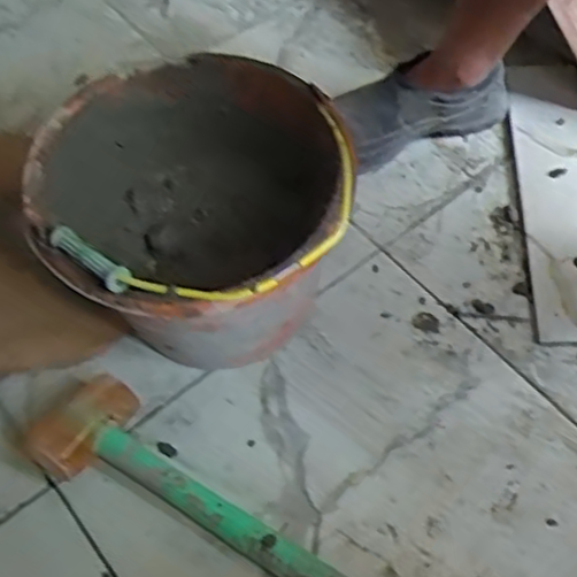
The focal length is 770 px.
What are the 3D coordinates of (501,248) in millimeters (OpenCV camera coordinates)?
(230, -43, 820)

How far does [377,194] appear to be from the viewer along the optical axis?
869 millimetres

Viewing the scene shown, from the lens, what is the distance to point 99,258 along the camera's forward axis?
1.951ft

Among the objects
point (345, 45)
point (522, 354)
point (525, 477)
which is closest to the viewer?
point (525, 477)

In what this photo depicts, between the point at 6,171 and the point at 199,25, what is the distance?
33.0 cm

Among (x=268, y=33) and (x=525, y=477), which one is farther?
(x=268, y=33)

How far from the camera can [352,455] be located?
0.71 m

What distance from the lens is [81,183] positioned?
74.0cm

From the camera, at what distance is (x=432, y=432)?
0.72 m

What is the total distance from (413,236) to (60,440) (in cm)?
41.5

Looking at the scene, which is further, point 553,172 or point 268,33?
point 268,33

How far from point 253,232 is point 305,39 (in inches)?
13.40

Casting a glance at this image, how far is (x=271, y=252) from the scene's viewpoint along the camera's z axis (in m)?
0.84

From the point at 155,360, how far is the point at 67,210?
166mm

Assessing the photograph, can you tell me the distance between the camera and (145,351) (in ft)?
2.58

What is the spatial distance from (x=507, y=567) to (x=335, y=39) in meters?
0.70

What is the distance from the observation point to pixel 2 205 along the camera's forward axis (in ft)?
3.20

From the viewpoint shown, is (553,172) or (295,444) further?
(553,172)

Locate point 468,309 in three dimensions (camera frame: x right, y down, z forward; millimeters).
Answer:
(186, 22, 786)

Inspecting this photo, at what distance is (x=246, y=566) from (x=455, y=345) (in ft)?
0.95

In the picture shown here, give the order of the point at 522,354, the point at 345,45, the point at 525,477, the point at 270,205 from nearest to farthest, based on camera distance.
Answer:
the point at 525,477, the point at 522,354, the point at 270,205, the point at 345,45

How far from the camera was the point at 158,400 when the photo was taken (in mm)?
768

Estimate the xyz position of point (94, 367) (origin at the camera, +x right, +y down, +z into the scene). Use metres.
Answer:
(-0.188, 0.077, 0.773)
